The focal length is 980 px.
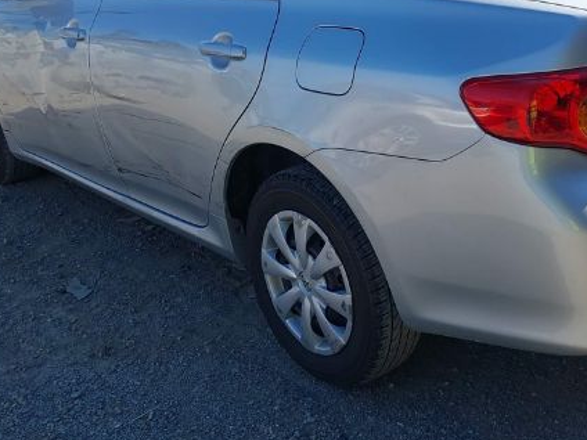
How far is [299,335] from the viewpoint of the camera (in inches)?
138

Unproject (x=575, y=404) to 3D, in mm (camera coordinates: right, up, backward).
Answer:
(925, -609, -3180)

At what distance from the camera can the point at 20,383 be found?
148 inches

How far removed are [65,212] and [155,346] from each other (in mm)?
1742

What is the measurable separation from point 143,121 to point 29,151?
1.54 meters

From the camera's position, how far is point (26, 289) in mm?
4559

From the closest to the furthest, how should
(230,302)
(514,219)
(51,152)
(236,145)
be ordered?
(514,219) → (236,145) → (230,302) → (51,152)

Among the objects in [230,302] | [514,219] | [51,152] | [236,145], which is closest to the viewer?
[514,219]

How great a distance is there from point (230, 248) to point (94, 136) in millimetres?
1040

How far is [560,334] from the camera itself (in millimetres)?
2632

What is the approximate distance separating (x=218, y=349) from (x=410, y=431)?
3.11 ft

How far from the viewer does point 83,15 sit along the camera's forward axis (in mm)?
4326

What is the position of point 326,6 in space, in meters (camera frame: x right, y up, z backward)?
(0.10, 0.67, -3.07)

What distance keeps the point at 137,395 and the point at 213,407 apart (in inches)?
12.4

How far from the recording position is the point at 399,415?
10.7 feet

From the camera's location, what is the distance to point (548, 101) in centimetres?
247

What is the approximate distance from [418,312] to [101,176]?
212 cm

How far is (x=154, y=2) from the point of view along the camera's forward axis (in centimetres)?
387

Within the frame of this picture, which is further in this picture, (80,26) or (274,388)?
(80,26)

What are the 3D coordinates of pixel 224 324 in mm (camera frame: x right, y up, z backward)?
(-272, -419, -4010)

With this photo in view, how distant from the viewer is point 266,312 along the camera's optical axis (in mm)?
3645

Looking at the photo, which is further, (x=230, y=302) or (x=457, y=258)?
(x=230, y=302)

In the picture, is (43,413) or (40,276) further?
(40,276)
